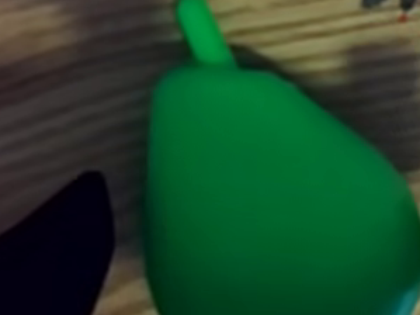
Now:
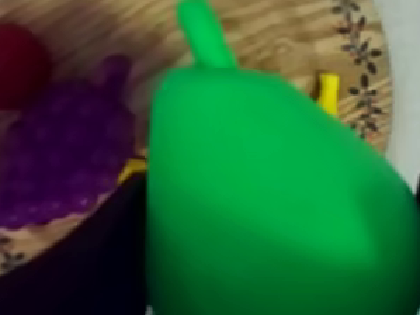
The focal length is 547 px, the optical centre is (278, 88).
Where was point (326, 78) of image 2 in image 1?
out of view
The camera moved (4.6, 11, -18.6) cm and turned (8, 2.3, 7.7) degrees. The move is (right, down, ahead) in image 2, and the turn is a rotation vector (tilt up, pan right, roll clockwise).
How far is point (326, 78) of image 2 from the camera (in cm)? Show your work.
Same point in image 1: out of view, so can't triangulate
Estimated depth ~ 36.5 cm
